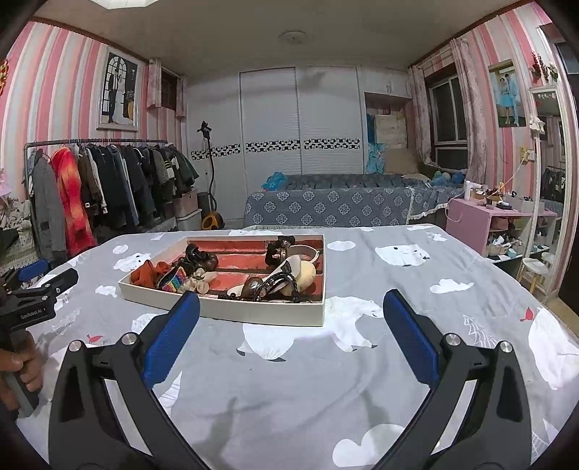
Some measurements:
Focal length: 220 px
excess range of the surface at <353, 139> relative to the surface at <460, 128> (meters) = 1.20
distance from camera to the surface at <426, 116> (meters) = 2.58
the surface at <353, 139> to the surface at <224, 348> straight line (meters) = 3.62
